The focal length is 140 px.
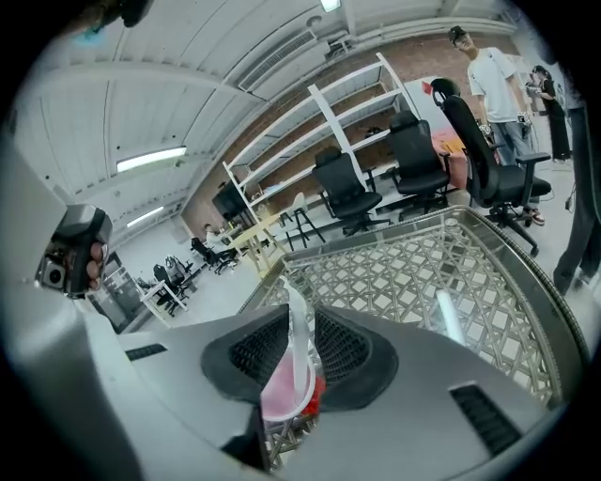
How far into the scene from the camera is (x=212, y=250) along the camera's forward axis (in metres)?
3.263

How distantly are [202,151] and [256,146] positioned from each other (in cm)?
180.7

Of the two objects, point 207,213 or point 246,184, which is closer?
point 246,184

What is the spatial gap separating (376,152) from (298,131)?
1.327 m

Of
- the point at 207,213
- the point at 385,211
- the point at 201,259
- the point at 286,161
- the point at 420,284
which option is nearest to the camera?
the point at 420,284

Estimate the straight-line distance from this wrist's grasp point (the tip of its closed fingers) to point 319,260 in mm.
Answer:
306

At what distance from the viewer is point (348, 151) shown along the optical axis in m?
1.526

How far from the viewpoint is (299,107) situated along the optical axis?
1432 millimetres

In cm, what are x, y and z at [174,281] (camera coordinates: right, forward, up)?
(-347.3, 302.1, -122.5)

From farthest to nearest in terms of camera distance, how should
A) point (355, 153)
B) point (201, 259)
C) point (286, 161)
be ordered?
1. point (201, 259)
2. point (286, 161)
3. point (355, 153)

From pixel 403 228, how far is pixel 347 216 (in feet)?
3.345

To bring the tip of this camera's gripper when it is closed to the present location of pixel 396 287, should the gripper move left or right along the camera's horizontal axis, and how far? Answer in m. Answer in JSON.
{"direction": "right", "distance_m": 0.170}

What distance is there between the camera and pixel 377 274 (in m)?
0.253

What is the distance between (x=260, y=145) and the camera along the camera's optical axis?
82.47 inches

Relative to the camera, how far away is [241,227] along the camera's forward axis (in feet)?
11.492

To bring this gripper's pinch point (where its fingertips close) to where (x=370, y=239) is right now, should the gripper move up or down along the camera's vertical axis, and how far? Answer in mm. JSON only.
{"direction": "up", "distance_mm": 47}

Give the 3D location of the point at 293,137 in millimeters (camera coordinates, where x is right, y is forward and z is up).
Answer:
(-127, 2172, 1732)

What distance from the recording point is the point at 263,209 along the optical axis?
2514 millimetres

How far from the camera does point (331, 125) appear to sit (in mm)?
1437

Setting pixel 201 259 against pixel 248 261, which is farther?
pixel 201 259

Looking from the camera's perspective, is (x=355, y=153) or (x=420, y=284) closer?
(x=420, y=284)

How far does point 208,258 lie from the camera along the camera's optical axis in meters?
3.194

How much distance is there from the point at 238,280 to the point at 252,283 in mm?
505

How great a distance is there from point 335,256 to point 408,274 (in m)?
0.193

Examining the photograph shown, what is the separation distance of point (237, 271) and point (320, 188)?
234.7 cm

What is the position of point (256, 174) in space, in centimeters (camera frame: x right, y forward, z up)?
(-73.4, 219.7, 104.7)

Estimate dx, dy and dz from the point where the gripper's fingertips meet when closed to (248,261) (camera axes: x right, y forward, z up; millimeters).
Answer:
(-1101, 2760, -473)
